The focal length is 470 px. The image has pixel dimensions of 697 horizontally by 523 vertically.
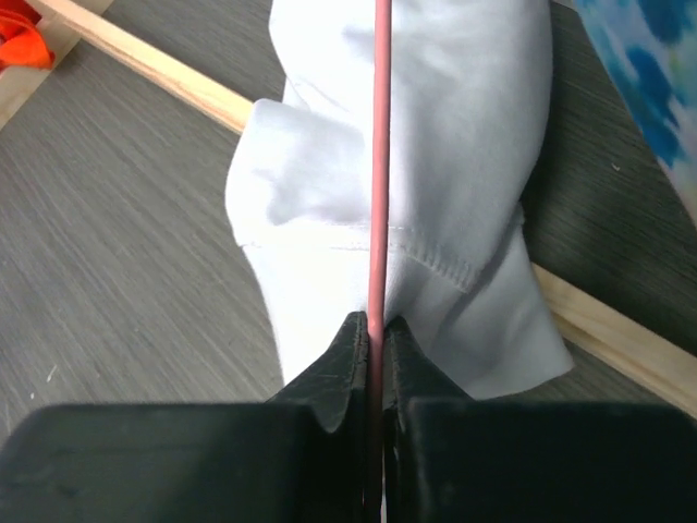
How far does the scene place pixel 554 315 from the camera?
187 millimetres

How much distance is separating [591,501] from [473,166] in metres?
0.162

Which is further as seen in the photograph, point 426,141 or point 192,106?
point 192,106

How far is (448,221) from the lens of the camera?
0.166m

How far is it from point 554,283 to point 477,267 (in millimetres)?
39

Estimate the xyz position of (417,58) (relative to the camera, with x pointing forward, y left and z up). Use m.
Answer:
(0.188, -0.028, 0.081)

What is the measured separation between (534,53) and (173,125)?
0.242 meters

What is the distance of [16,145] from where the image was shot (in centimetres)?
38.6

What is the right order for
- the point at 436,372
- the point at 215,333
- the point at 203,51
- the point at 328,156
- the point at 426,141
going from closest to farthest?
the point at 436,372
the point at 426,141
the point at 328,156
the point at 215,333
the point at 203,51

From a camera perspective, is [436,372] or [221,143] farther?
[221,143]

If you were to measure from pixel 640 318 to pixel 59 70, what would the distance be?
452mm

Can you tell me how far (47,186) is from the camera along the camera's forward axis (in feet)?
1.178

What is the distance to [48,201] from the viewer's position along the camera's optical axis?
0.354 metres

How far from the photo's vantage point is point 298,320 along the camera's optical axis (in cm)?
17.0

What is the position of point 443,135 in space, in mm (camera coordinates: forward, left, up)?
(176, -36, 47)

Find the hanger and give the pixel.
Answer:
[377, 163]

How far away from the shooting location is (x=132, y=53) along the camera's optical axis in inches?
12.11

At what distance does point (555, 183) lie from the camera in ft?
0.764
